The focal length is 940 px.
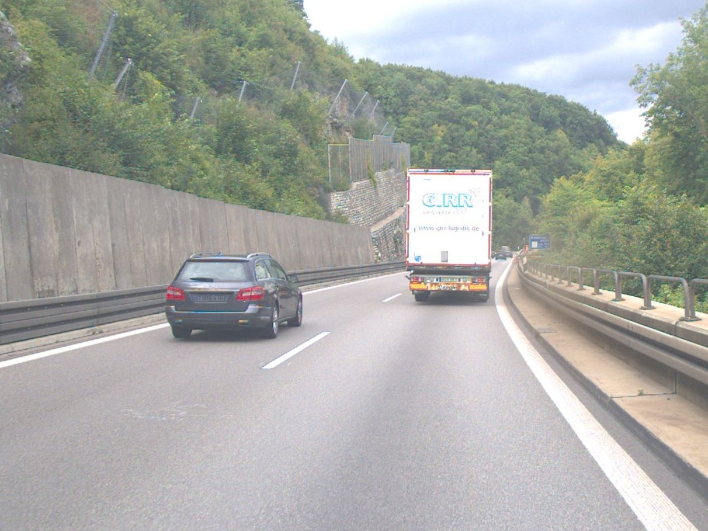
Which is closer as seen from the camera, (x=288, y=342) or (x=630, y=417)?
(x=630, y=417)

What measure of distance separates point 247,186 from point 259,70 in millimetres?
27786

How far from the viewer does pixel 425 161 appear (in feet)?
89.2

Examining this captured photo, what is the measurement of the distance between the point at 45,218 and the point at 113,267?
10.9ft

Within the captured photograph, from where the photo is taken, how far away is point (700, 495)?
5.92 m

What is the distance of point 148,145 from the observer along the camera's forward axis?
104ft

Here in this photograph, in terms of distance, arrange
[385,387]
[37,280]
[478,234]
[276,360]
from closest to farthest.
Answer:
[385,387], [276,360], [37,280], [478,234]

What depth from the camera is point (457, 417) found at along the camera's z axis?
351 inches

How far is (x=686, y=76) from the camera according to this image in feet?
221

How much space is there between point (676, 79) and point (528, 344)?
51.9 meters

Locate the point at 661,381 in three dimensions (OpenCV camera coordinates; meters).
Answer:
(3.37, 1.21, 10.10)

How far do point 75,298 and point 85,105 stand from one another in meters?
16.5

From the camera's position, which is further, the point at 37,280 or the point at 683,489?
the point at 37,280

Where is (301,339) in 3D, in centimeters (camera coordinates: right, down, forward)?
(-94, 127, 1732)

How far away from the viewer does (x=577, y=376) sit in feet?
39.3

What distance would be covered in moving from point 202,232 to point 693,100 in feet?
147

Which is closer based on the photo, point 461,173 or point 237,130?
point 461,173

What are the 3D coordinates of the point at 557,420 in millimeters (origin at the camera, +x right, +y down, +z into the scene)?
(1916, 1391, 8771)

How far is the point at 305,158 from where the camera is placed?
62.7m

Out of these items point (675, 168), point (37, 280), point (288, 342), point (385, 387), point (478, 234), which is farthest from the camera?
point (675, 168)

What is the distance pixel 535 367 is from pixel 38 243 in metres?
9.87

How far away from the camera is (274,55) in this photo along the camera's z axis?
7175 cm

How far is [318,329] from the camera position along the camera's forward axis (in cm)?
1949
